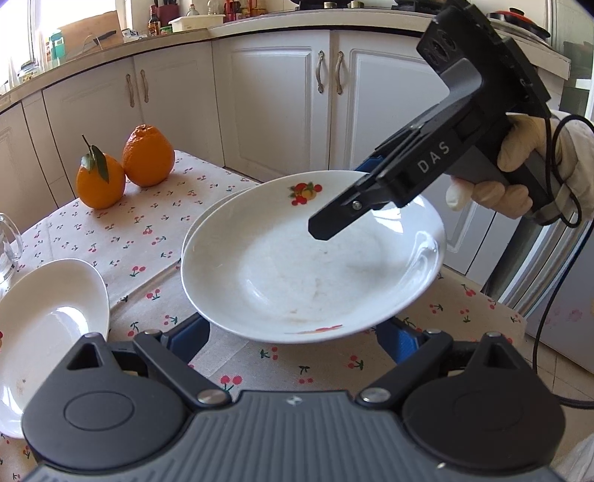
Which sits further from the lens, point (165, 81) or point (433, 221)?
Point (165, 81), it's more distant.
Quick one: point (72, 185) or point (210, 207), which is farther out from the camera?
My answer is point (72, 185).
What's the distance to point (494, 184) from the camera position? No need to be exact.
Maybe 16 cm.
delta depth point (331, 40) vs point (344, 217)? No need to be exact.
Roughly 51 cm.
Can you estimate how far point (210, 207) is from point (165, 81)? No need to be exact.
I get 96 cm.
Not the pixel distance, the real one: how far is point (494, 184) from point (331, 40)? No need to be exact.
approx 76 cm
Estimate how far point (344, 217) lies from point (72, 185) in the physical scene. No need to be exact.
Approximately 112 cm.
